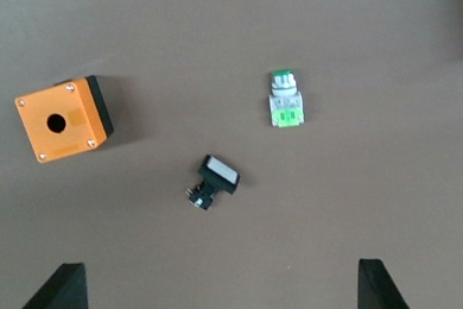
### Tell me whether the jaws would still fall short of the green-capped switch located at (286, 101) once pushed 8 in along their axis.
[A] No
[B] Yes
[B] Yes

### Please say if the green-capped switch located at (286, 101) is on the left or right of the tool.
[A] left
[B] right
[B] right

